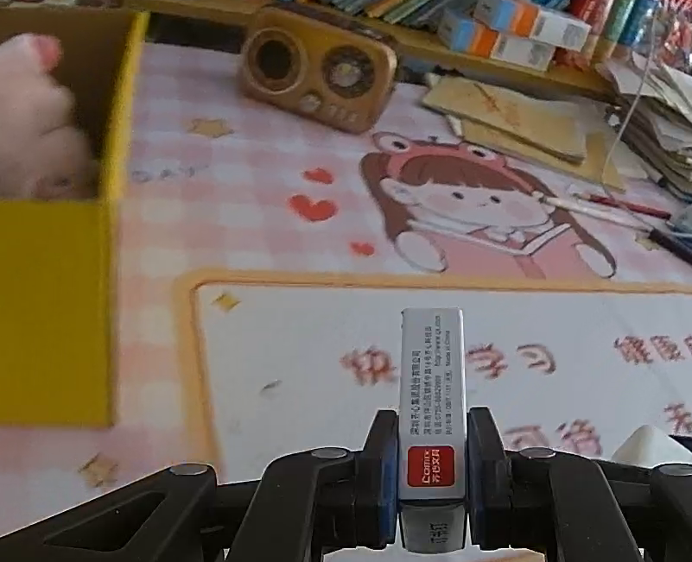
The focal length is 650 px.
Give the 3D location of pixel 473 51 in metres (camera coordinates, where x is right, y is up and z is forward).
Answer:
(0.153, 0.285, 0.753)

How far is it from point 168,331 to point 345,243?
0.491 feet

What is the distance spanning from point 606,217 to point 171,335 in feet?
1.400

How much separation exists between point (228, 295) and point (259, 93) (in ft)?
0.881

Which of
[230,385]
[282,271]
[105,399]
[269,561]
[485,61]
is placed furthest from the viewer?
[485,61]

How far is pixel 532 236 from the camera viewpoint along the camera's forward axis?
51.2 centimetres

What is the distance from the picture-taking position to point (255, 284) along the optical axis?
38.1cm

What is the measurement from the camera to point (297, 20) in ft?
1.727

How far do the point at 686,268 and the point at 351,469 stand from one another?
552mm

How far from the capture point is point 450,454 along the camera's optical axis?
118 millimetres

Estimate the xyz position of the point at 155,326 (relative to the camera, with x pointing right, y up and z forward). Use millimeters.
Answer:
(-101, -24, 333)

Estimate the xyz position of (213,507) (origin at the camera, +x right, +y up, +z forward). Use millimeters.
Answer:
(-20, -32, 88)

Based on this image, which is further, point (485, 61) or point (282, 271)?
point (485, 61)

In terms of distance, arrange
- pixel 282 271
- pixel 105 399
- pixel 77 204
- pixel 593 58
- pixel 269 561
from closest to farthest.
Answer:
pixel 269 561
pixel 77 204
pixel 105 399
pixel 282 271
pixel 593 58

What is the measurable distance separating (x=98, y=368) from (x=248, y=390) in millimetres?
87

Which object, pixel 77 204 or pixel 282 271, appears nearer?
pixel 77 204

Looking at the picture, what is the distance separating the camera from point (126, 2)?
615mm

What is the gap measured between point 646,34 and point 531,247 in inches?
19.57

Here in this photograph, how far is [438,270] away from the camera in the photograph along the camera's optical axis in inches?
17.36

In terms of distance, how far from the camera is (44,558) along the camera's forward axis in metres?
0.068

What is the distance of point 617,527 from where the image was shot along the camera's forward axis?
71 millimetres

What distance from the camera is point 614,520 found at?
73mm

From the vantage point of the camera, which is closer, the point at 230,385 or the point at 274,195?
the point at 230,385
